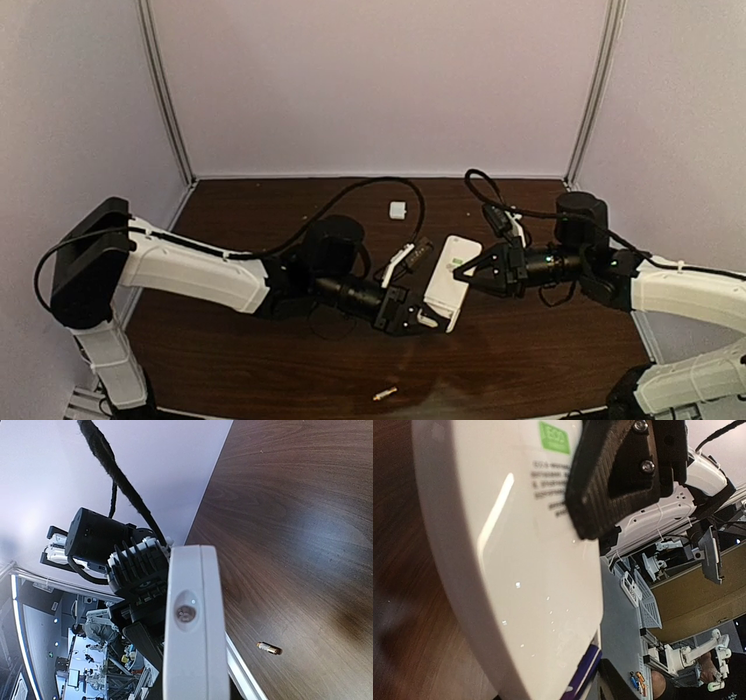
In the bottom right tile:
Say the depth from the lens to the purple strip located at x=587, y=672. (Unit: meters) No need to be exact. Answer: 0.08 m
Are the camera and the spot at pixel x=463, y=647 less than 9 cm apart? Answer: Nope
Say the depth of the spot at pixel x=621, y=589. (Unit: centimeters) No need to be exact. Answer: 70 cm
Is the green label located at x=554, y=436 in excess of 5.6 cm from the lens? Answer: Nope
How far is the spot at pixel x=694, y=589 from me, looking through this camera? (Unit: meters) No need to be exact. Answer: 2.62 m
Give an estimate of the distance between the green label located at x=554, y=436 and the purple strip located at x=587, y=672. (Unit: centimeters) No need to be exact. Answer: 8 cm
